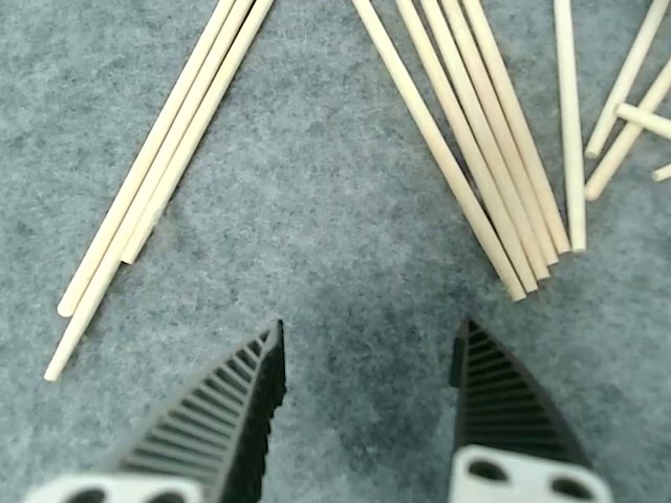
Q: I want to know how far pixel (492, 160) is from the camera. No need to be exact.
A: 16 centimeters
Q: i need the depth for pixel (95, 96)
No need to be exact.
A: 17 centimeters
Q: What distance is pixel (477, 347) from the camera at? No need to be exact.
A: 10 centimeters
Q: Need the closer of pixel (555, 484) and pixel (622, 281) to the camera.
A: Pixel (555, 484)
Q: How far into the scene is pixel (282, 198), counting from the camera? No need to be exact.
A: 16 centimeters
